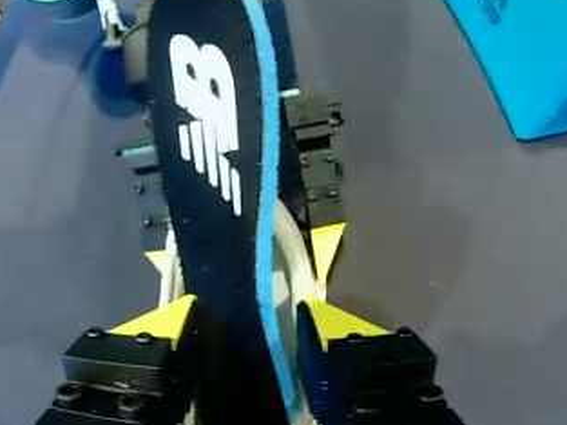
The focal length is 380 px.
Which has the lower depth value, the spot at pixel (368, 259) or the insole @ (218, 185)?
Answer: The insole @ (218, 185) is closer to the camera.
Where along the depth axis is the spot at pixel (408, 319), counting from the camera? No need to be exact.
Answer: Around 24 centimetres.
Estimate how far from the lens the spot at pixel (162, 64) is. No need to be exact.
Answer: I'd say 12 centimetres.
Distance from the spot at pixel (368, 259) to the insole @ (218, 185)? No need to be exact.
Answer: I get 16 centimetres.
